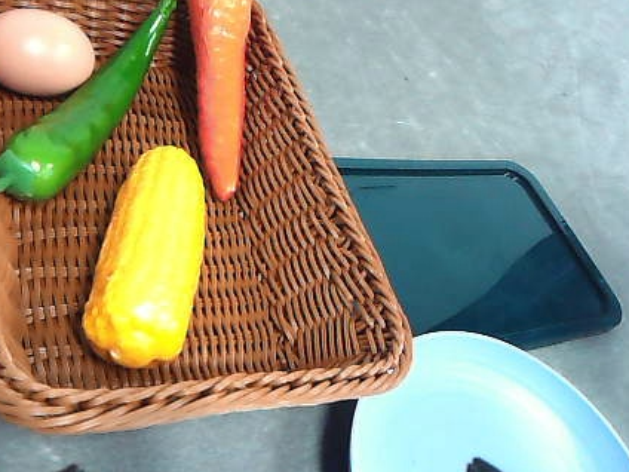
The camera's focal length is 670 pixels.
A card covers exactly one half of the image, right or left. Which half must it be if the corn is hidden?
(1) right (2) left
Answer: (2) left
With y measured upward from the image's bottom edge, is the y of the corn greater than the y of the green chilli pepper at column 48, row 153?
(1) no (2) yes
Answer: (1) no
